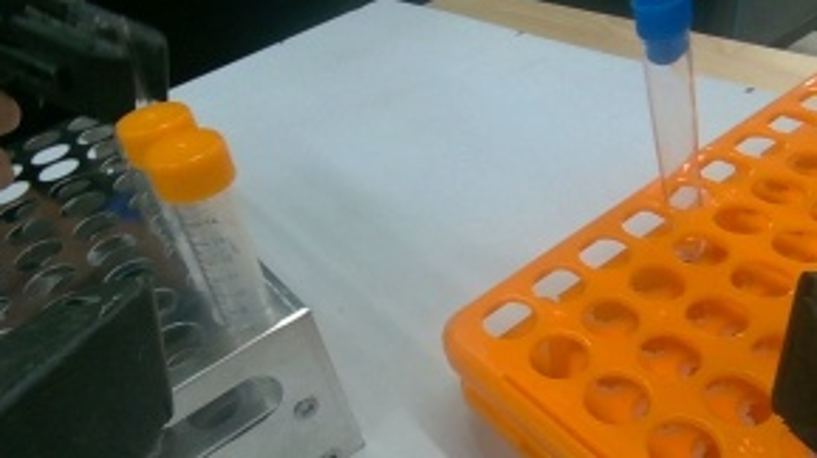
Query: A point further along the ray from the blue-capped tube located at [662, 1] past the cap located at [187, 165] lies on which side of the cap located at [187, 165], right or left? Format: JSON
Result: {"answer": "left"}
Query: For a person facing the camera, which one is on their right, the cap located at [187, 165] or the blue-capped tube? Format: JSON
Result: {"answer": "the cap"}
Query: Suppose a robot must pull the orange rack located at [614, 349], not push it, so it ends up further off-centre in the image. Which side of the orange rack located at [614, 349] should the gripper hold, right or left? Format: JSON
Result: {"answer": "right"}
